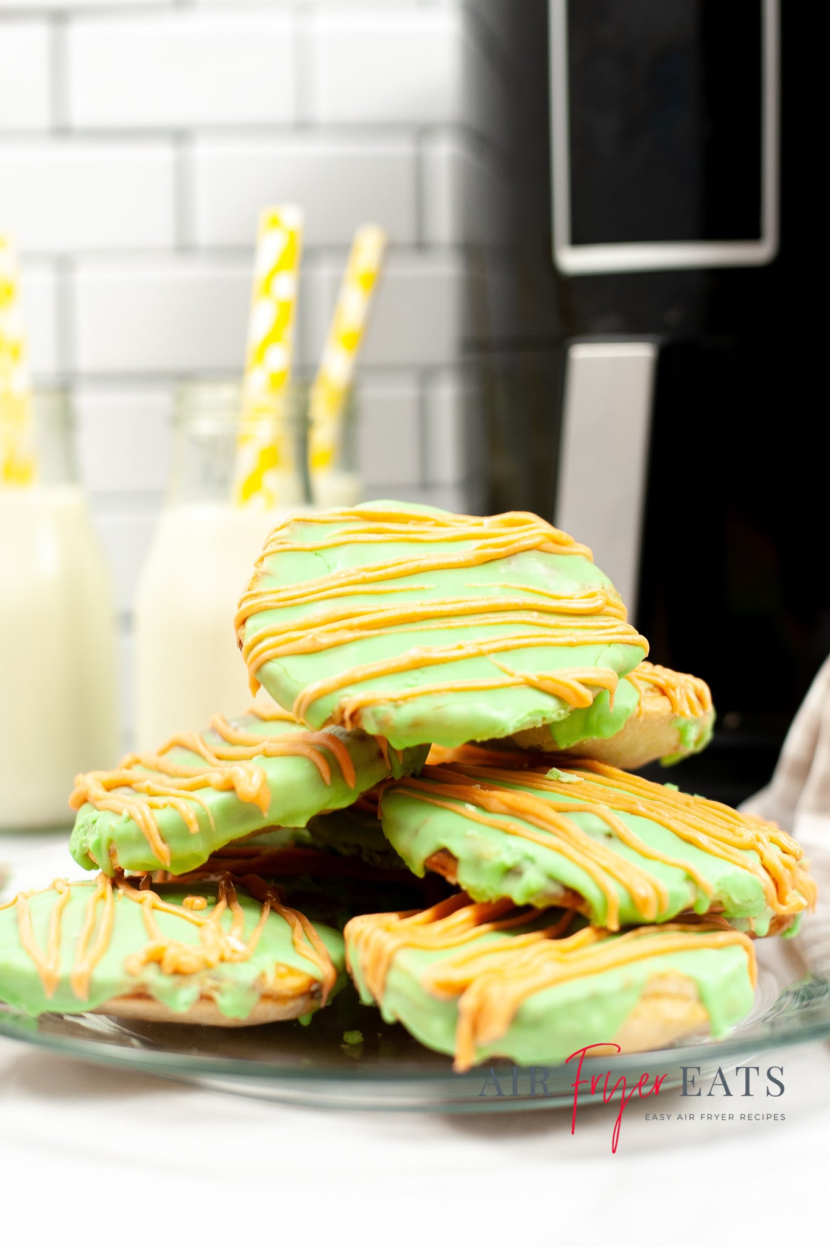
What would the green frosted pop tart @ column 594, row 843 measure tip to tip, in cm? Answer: 8.7 cm end to end.
